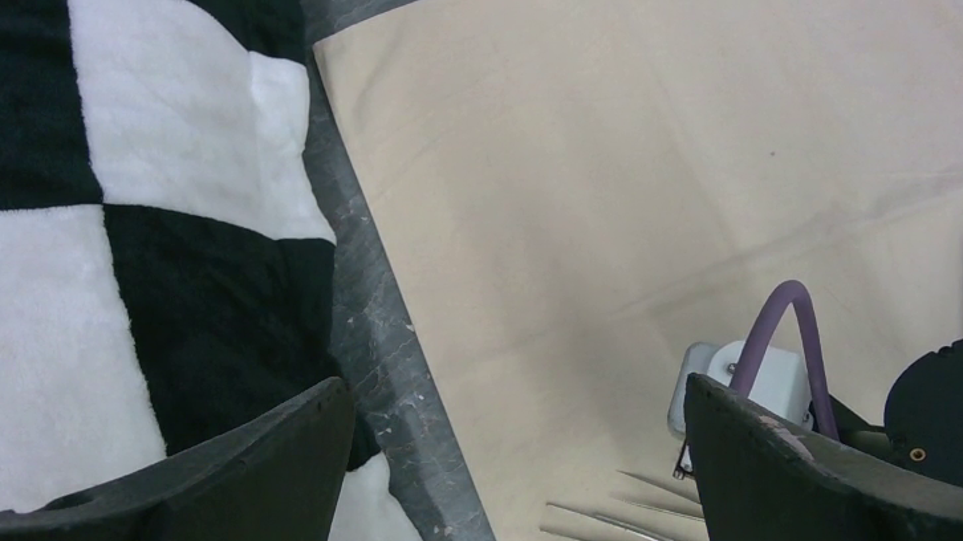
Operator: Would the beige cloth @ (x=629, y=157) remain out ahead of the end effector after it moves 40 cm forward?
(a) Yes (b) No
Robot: b
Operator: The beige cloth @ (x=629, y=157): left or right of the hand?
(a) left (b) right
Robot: b
